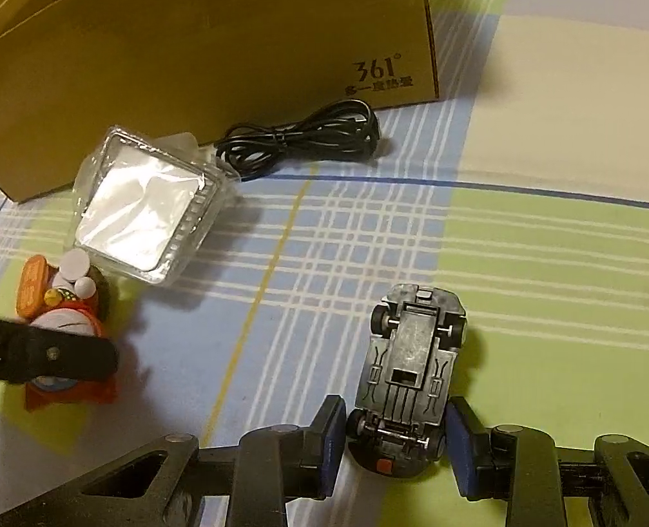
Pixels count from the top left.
Given the spot at pixel (539,80) and the spot at pixel (71,280), return the one farther from the camera. Answer: the spot at pixel (539,80)
Compute the depth of the spot at pixel (617,92) in camera coordinates. Answer: 23.0 cm
how far away is the spot at pixel (510,143) from the spot at pixel (185,85) Answer: 17.7 cm
How far does the spot at pixel (425,2) sit from the spot at pixel (617,92)? Answer: 12.6 cm
How far does the spot at pixel (71,280) sit from the spot at pixel (539,80)? Answer: 27.1 cm
